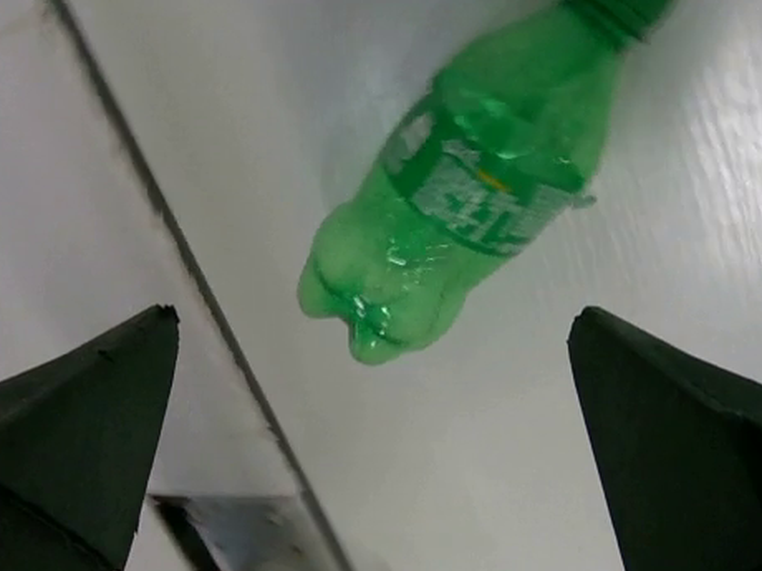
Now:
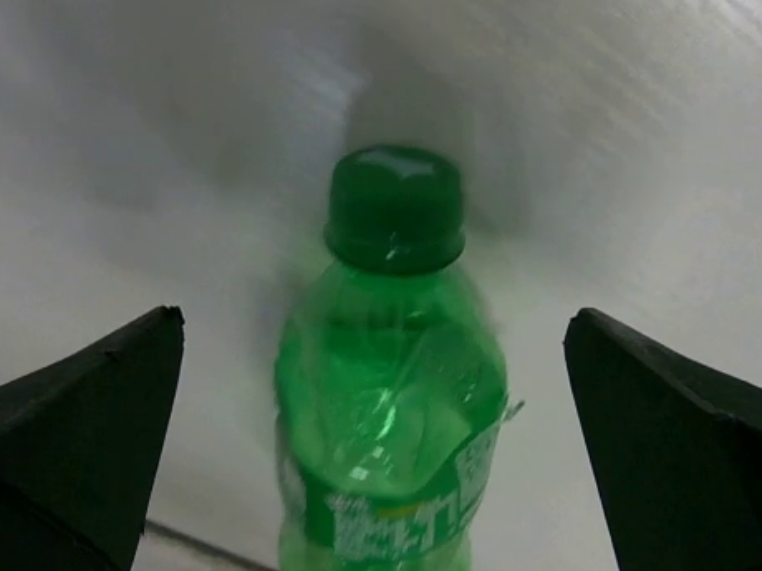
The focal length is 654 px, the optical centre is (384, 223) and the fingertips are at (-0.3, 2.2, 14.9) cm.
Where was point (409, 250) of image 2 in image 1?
[624, 1]
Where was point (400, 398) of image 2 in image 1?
[547, 102]
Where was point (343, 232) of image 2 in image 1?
out of view
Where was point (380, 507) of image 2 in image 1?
[483, 166]
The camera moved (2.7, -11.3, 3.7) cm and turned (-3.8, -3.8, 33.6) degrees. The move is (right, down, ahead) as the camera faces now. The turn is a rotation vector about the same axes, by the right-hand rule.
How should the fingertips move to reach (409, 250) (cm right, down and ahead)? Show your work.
In image 1: (624, 1)
Lens distortion: small
Corrected for the turn = (624, 1) rotated by (3.8, 3.8, -33.6) degrees = (494, -166)
Shift in y = -166 - 250 = -416 px
Pixels from centre = -166 - 223 = -389 px
Depth = (focal length * move down - pixels from centre * move ahead) / shift = (654 * (-11.3) - (-389) * 3.7) / (-416) = (-7390.2 - (-1439.3)) / (-416) = -5950.9 / (-416) = 14.3 cm
Right of the camera = (x - centre x) * depth / focal length = (409 - 384) * 14.3 / 654 = 0.5 cm
Down from the camera = (y - centre y) * depth / focal length = (250 - 223) * 14.3 / 654 = 0.6 cm
Offset = (right, down, depth) - fingertips = (0.5, 0.6, 14.3) - (-0.3, 2.2, 14.9) = (0.8, -1.6, -0.6) cm
Is that point where the fingertips would close? maybe
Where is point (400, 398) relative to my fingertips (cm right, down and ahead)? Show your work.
In image 1: (547, 102)
Lens distortion: small
Corrected for the turn = (547, 102) rotated by (3.8, 3.8, -33.6) degrees = (484, -29)
Shift in y = -29 - 398 = -427 px
Pixels from centre = -29 - 223 = -252 px
Depth = (focal length * move down - pixels from centre * move ahead) / shift = (654 * (-11.3) - (-252) * 3.7) / (-427) = (-7390.2 - (-932.4)) / (-427) = -6457.8 / (-427) = 15.1 cm
Right of the camera = (x - centre x) * depth / focal length = (400 - 384) * 15.1 / 654 = 0.4 cm
Down from the camera = (y - centre y) * depth / focal length = (398 - 223) * 15.1 / 654 = 4.0 cm
Offset = (right, down, depth) - fingertips = (0.4, 4.0, 15.1) - (-0.3, 2.2, 14.9) = (0.7, 1.8, 0.2) cm
Is that point where the fingertips would close? maybe
